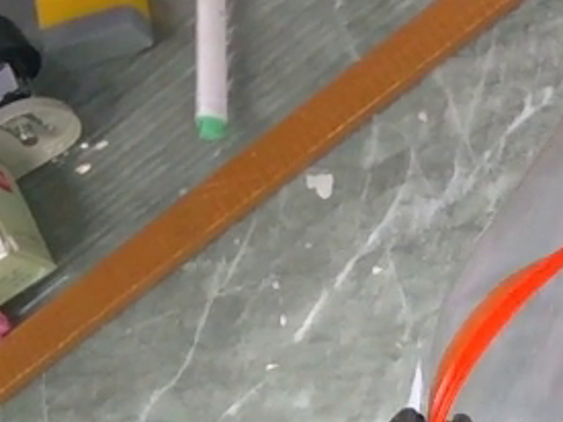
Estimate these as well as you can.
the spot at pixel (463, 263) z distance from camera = 14.5 inches
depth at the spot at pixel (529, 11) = 15.1 inches
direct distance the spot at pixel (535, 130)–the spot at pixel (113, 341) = 8.3 inches
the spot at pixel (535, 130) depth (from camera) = 14.6 inches
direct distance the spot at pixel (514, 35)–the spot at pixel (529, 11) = 0.5 inches
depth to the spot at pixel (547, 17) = 15.0 inches
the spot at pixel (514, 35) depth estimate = 15.1 inches
